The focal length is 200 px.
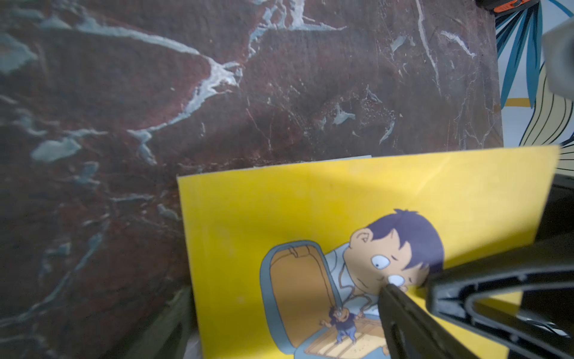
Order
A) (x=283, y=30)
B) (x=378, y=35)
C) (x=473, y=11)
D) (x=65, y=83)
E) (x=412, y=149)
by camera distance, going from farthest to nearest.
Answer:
(x=473, y=11), (x=412, y=149), (x=378, y=35), (x=283, y=30), (x=65, y=83)

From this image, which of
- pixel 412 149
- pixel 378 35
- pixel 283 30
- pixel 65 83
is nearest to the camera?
pixel 65 83

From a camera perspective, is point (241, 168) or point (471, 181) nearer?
point (471, 181)

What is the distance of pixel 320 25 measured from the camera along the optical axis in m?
0.14

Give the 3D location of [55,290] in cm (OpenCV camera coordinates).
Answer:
(-8.6, 3.9, 7.5)

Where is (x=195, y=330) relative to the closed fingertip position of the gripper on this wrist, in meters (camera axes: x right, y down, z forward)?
(-0.045, 0.020, 0.005)

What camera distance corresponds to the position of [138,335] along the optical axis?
2.54 inches

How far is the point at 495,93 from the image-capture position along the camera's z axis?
38.1 centimetres

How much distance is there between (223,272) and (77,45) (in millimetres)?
104

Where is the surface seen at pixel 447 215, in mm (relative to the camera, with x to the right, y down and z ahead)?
(65, 13, 80)

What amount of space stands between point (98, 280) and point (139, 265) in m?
0.01

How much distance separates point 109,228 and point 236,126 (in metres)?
0.07

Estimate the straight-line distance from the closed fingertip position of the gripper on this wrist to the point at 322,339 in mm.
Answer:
28

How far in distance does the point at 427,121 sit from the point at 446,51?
0.11 m

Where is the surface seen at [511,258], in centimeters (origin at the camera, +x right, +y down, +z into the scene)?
(8.6, 2.8, 7.6)

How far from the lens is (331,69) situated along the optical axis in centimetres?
15.1

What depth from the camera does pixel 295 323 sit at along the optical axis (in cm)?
9.4

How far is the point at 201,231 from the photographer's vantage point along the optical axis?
0.09 m

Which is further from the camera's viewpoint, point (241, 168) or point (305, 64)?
point (305, 64)

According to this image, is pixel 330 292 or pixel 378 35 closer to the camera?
pixel 330 292

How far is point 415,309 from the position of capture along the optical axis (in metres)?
0.08

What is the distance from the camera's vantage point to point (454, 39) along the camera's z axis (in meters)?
0.28

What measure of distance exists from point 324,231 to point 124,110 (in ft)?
0.32

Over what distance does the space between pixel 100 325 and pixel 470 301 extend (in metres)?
0.15

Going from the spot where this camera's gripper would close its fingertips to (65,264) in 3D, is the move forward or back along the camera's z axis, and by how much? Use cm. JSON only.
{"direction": "back", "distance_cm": 1.9}

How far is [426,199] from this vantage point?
0.262 feet

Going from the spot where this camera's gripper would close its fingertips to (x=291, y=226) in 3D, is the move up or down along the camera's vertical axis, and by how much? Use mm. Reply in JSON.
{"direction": "up", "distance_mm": 31}
